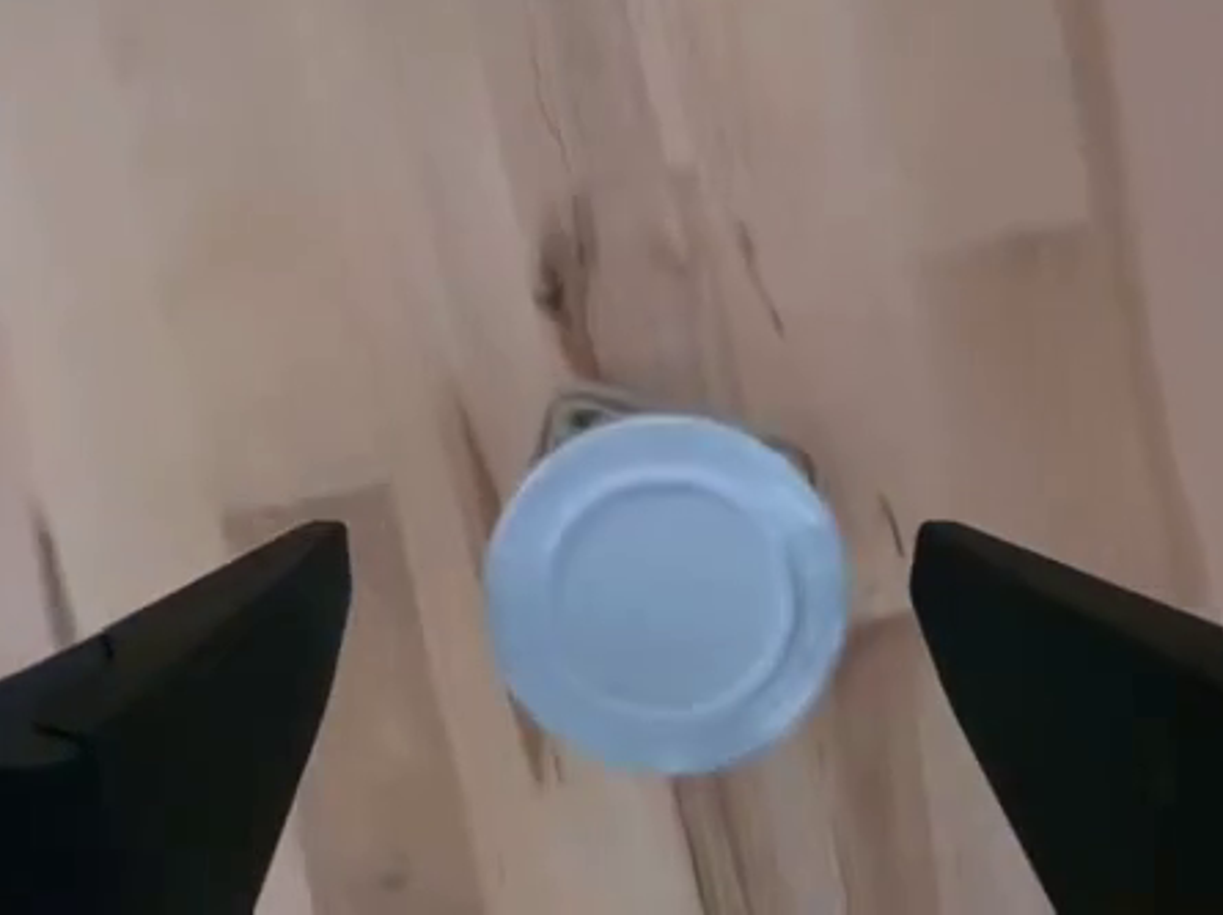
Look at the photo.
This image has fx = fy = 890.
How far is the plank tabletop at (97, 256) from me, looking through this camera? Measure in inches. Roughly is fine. 9
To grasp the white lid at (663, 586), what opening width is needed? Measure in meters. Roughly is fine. 0.04
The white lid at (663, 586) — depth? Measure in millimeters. 106
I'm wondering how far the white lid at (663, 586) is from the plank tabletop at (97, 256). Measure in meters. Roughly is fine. 0.18
